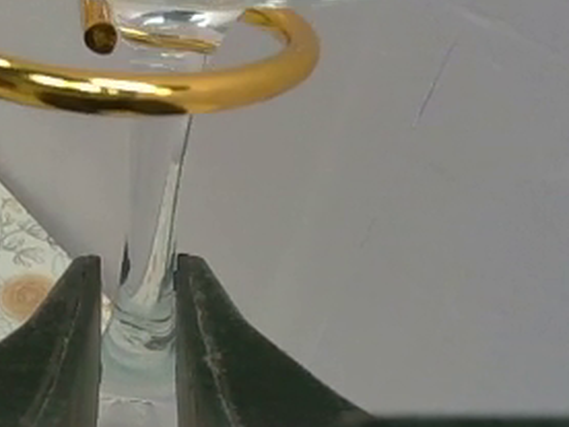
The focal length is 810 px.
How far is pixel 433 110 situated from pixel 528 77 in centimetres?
3.8

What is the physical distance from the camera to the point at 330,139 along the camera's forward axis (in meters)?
0.346

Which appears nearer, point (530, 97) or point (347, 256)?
point (530, 97)

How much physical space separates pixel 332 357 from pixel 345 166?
9.1 centimetres

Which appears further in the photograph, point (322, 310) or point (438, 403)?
point (322, 310)

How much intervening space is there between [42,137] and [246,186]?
6.86 inches

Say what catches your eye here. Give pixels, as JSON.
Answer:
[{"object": "wine glass rack", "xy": [27, 87]}]

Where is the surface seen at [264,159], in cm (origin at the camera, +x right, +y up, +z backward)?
(-1.0, 2.5, -37.3)

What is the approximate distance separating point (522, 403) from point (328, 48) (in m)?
0.153

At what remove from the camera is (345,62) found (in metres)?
0.330

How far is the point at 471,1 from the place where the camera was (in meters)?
0.289

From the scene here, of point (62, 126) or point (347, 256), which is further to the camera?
point (62, 126)

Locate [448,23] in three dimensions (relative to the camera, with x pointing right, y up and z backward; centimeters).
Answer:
(5.7, 6.8, -29.7)

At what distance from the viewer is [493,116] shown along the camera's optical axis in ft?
0.972

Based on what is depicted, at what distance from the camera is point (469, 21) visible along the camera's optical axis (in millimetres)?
292

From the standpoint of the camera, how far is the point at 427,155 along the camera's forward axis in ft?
1.043

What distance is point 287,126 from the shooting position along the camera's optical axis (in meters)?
0.360

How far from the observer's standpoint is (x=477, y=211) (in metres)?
0.311
